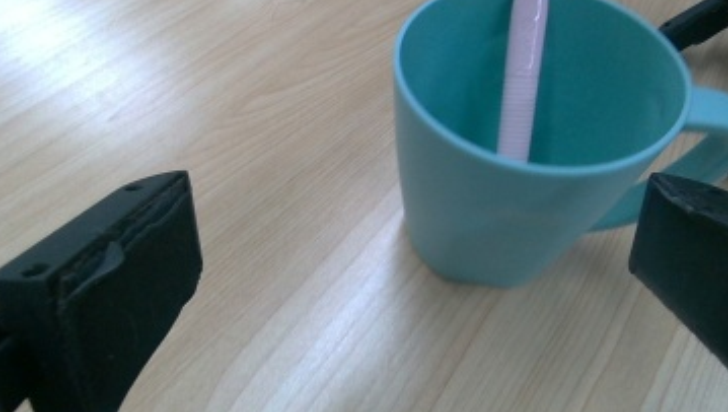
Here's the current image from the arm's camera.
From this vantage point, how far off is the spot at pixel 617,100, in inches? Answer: 6.0 inches, roughly.
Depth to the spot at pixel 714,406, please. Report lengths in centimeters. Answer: 16.6 centimeters.
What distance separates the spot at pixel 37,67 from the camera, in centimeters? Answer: Its depth is about 28.9 centimeters.
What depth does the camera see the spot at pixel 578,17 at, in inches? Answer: 6.0 inches from the camera.
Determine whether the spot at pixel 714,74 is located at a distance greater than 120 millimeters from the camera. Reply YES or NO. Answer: YES.
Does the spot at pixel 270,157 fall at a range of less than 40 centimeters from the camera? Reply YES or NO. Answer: YES.
